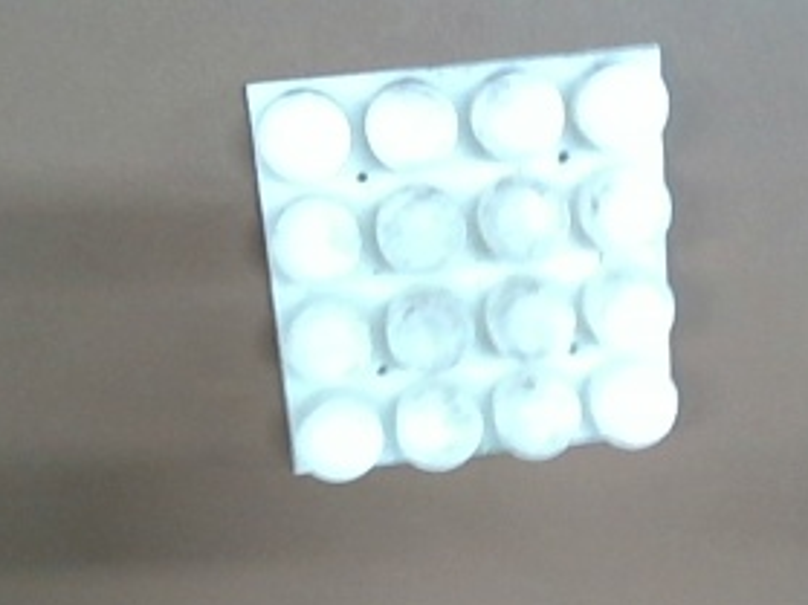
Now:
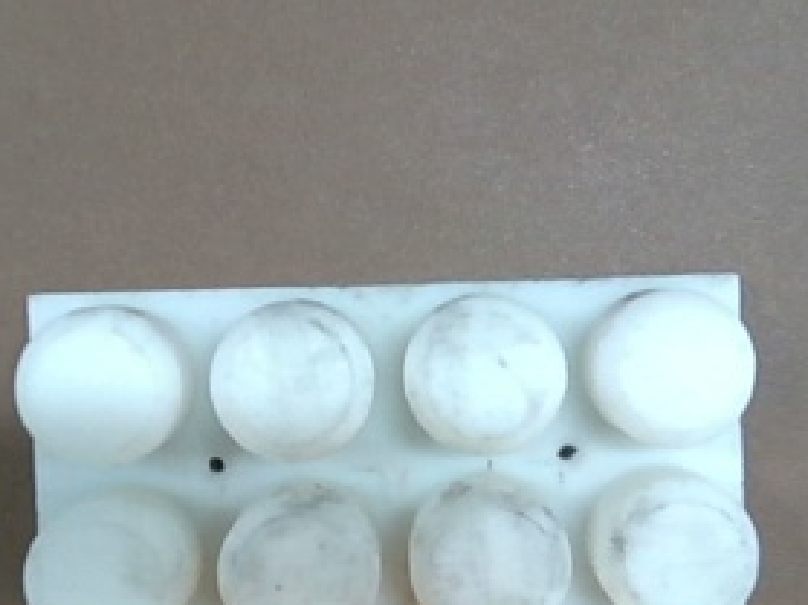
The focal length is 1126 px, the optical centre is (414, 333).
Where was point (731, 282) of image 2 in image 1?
[655, 52]
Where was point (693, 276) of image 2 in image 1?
[632, 48]
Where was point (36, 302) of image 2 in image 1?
[251, 90]
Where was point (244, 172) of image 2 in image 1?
[364, 0]
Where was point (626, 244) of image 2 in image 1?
[593, 31]
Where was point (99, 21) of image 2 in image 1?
out of view
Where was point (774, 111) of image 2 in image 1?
out of view
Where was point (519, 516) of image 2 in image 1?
[540, 194]
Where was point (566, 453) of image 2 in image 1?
[561, 158]
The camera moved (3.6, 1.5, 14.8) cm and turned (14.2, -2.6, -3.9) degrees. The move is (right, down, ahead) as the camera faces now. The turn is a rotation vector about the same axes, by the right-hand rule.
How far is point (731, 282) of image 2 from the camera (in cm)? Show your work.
In image 1: (655, 52)
Lens distortion: small
With the camera's turn undone = (655, 52) rotated by (-14.2, 2.6, 3.9) degrees = (710, 353)
Parallax in y = 353 - 282 = 71 px
Pixels from centre = 353 - 333 = 20 px
Depth = (focal length · move down - pixels from centre · move ahead) / parallax = (1126 · 1.5 - 20 · 14.8) / 71 = (1689 - 296) / 71 = 1393 / 71 = 19.6 cm
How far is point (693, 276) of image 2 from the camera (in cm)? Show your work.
In image 1: (632, 48)
Lens distortion: small
With the camera's turn undone = (632, 48) rotated by (-14.2, 2.6, 3.9) degrees = (688, 348)
Parallax in y = 348 - 276 = 72 px
Pixels from centre = 348 - 333 = 15 px
Depth = (focal length · move down - pixels from centre · move ahead) / parallax = (1126 · 1.5 - 15 · 14.8) / 72 = (1689 - 222) / 72 = 1467 / 72 = 20.4 cm
